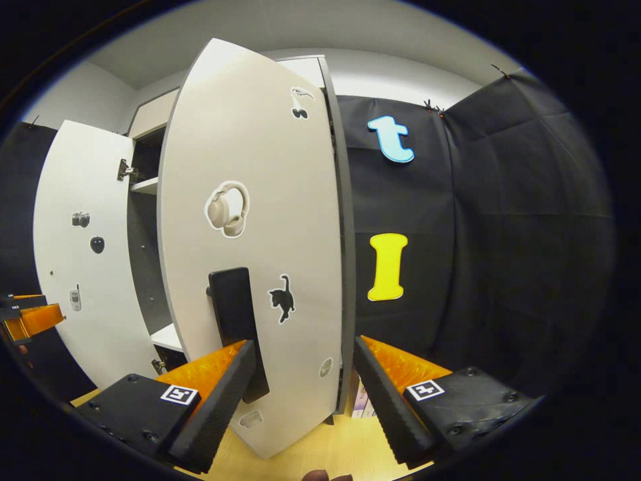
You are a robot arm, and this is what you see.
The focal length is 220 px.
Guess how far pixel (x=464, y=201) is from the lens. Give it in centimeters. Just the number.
85.8
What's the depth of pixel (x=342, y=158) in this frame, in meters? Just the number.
0.329
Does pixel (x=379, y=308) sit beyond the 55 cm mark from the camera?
yep
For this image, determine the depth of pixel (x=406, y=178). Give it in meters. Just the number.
0.904
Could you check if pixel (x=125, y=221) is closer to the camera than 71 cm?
yep
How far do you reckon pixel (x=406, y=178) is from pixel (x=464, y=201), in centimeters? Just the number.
32.4
